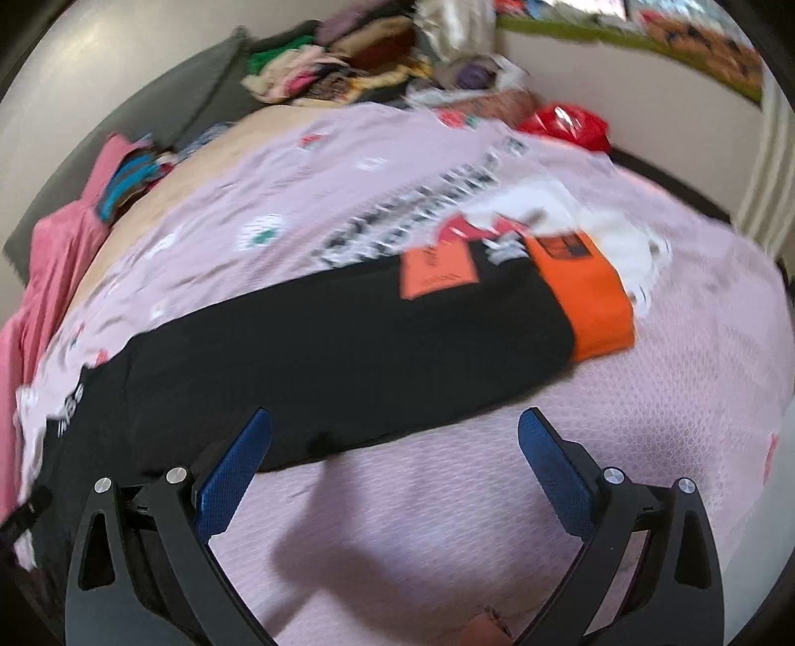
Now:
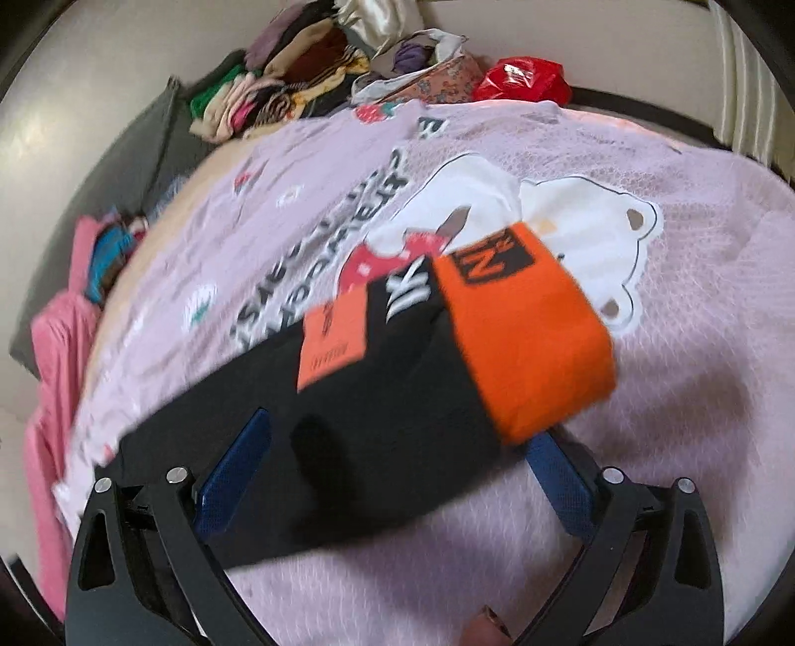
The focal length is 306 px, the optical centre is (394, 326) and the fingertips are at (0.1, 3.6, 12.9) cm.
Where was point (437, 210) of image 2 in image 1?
[520, 208]
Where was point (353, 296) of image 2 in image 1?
[454, 246]
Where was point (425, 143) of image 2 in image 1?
[512, 159]
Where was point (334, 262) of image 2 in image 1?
[432, 221]
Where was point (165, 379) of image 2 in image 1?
[210, 288]
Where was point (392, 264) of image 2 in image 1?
[485, 233]
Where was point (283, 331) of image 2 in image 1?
[382, 259]
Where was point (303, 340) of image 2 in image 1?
[406, 267]
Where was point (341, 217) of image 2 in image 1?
[437, 191]
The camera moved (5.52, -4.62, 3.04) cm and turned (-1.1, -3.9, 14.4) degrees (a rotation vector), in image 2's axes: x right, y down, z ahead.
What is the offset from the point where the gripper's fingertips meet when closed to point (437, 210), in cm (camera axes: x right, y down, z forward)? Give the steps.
Match in image 1: (520, 208)
Lens distortion: too large to triangulate
Depth by eye: about 15.3 cm
Right of the camera: about 2.3 cm
Down from the camera: about -6.2 cm
Offset = (right, down, depth) - fingertips = (2.3, -6.2, 15.3) - (0.1, 3.6, 12.9) = (2.2, -9.8, 2.4) cm
Between the fingers? no
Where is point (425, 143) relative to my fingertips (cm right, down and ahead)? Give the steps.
Match in image 1: (512, 159)
Lens distortion: too large to triangulate
Depth by eye: about 18.7 cm
Right of the camera: about 2.1 cm
Down from the camera: about -12.9 cm
Offset = (right, down, depth) - fingertips = (2.1, -12.9, 18.7) - (0.1, 3.6, 12.9) = (2.0, -16.5, 5.8) cm
Between the fingers? no
